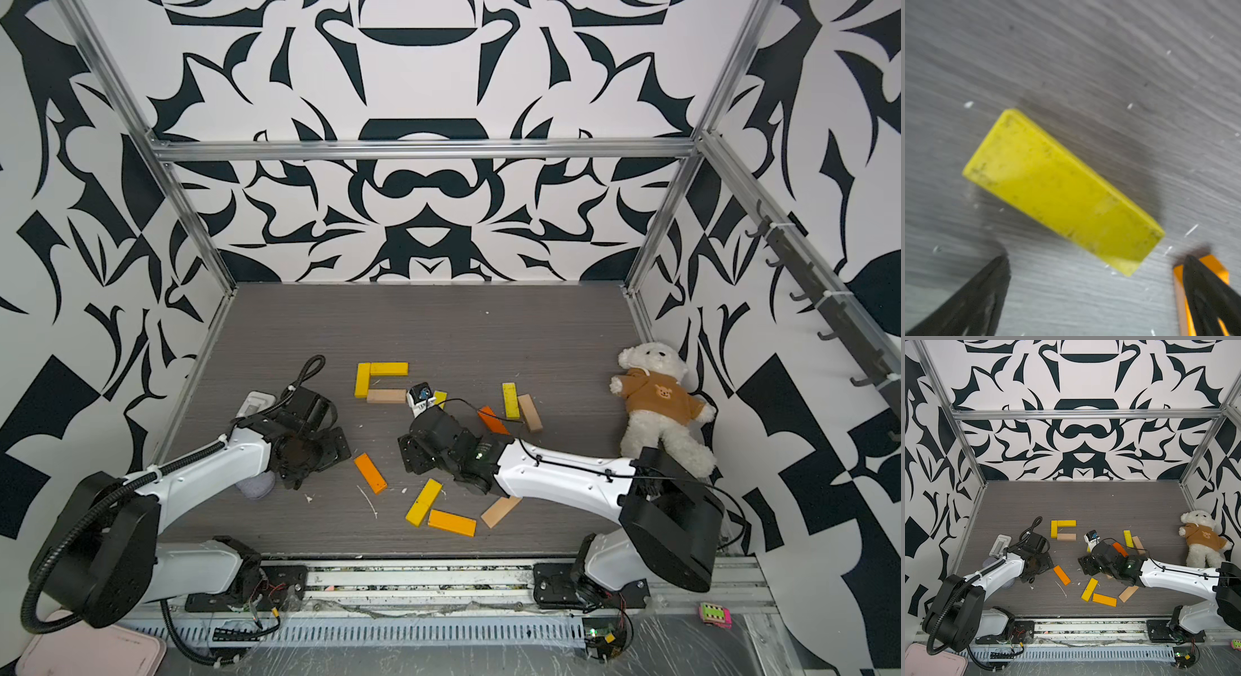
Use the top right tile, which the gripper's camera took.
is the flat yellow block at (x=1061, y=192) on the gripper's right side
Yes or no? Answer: no
